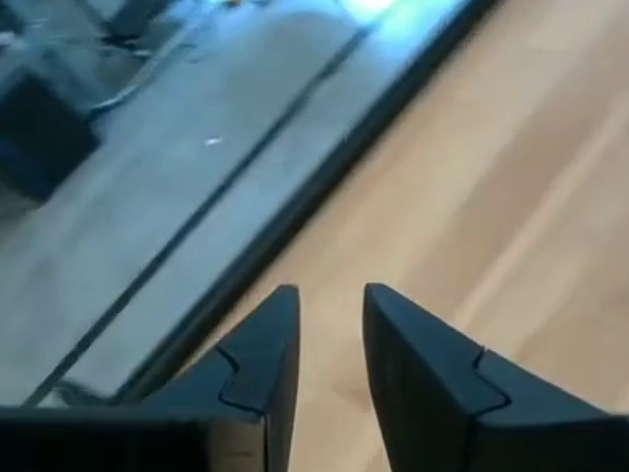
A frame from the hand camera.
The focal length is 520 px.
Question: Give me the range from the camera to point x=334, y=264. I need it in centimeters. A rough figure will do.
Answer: ~40 cm

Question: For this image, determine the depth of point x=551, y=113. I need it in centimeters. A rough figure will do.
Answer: ~40 cm

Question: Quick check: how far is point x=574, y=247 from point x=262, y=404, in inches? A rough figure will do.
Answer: ~12 in

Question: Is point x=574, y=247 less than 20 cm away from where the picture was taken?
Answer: no

